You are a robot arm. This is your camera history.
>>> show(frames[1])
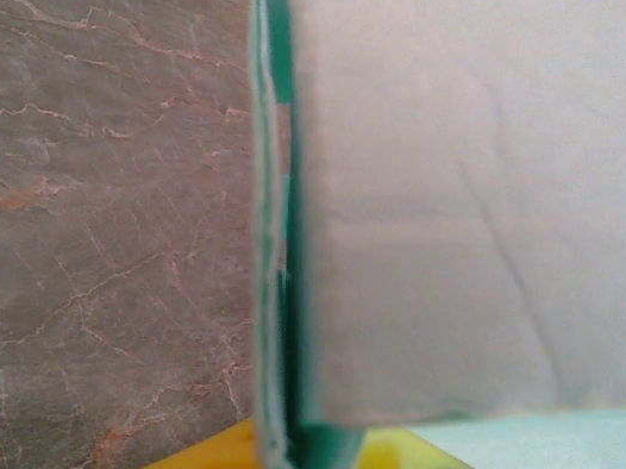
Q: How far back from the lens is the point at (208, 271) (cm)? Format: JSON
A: {"estimate_cm": 23.6}
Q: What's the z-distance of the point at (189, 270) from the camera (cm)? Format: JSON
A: {"estimate_cm": 22.7}
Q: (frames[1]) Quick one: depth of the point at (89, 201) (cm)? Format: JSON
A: {"estimate_cm": 20.0}
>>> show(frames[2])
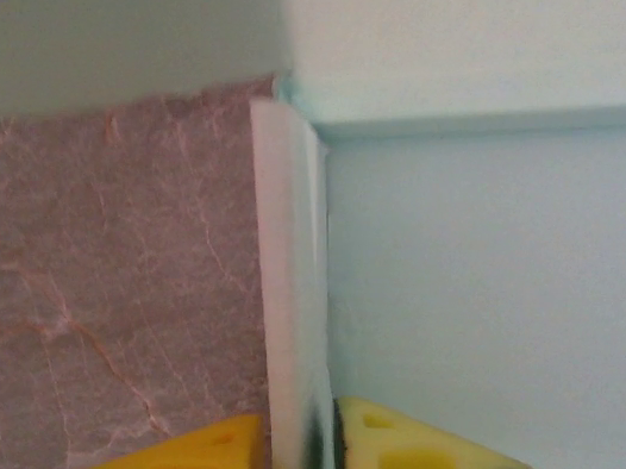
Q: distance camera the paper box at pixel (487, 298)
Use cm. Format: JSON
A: {"estimate_cm": 10.7}
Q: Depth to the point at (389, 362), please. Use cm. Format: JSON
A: {"estimate_cm": 11.1}
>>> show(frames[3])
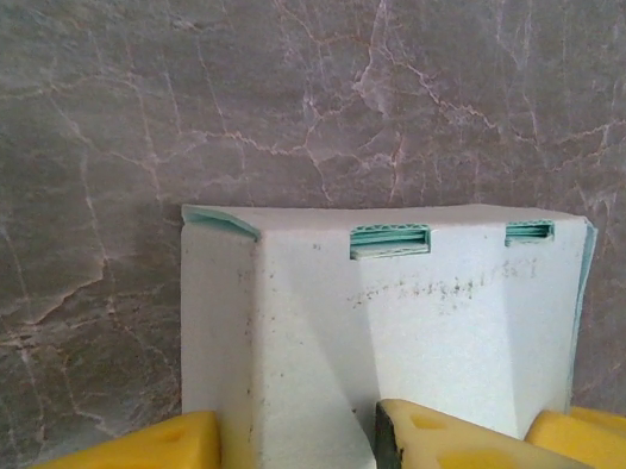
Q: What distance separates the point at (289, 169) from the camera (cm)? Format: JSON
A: {"estimate_cm": 12.2}
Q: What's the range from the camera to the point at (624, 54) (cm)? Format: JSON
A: {"estimate_cm": 21.1}
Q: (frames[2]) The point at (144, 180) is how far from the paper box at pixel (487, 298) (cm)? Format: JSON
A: {"estimate_cm": 8.8}
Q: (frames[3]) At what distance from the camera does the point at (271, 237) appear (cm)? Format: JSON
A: {"estimate_cm": 7.4}
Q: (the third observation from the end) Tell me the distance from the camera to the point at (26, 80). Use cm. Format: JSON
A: {"estimate_cm": 20.0}
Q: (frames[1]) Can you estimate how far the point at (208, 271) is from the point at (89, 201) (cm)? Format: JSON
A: {"estimate_cm": 6.6}
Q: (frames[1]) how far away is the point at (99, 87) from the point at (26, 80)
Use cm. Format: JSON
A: {"estimate_cm": 3.6}
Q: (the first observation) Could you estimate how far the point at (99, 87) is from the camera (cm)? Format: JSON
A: {"estimate_cm": 22.9}
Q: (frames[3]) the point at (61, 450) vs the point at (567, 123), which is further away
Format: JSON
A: {"estimate": "point at (567, 123)"}
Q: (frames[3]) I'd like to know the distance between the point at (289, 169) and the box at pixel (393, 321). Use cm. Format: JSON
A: {"estimate_cm": 5.1}
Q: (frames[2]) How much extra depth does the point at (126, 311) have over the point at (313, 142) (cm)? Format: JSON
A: {"estimate_cm": 2.5}
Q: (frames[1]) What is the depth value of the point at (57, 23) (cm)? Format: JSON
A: {"estimate_cm": 22.6}
